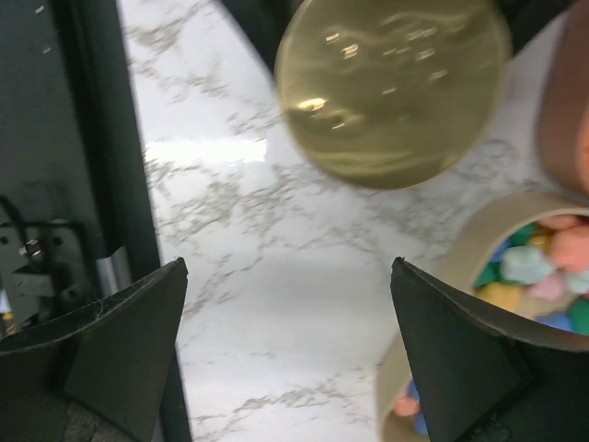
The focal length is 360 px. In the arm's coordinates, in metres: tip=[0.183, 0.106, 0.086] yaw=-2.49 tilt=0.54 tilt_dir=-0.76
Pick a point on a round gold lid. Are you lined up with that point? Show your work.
Round gold lid: at (391, 83)
Where the gripper would land: (301, 214)
Error right in the image ≈ 0.037 m
Error up in the image ≈ 0.074 m
Image right, in the arm's axes = (cos(yaw), sin(yaw)) = (cos(-2.49), sin(-2.49)) = (-0.795, -0.606)
Image up, in the arm's axes = (-sin(yaw), cos(yaw)) = (0.606, -0.795)
Move = error right × image right + error up × image up = 0.037 × (-0.795, -0.606) + 0.074 × (0.606, -0.795) = (0.015, -0.081) m
Target = tip + move = (0.183, 0.106) + (0.015, -0.081) = (0.198, 0.025) m
Distance to move = √(0.015² + (-0.081)²) = 0.082 m
Lined up (within 0.02 m)? 0.082 ≥ 0.02, so no
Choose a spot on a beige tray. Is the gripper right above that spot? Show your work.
Beige tray: at (512, 212)
Where the gripper would land: (301, 214)
Error right in the image ≈ 0.109 m
Error up in the image ≈ 0.015 m
Image right, in the arm's axes = (cos(yaw), sin(yaw)) = (cos(-2.49), sin(-2.49)) = (-0.795, -0.606)
Image up, in the arm's axes = (-sin(yaw), cos(yaw)) = (0.606, -0.795)
Move = error right × image right + error up × image up = 0.109 × (-0.795, -0.606) + 0.015 × (0.606, -0.795) = (-0.078, -0.078) m
Target = tip + move = (0.183, 0.106) + (-0.078, -0.078) = (0.105, 0.028) m
Distance to move = √((-0.078)² + (-0.078)²) = 0.110 m
Lined up (within 0.02 m)? 0.110 ≥ 0.02, so no
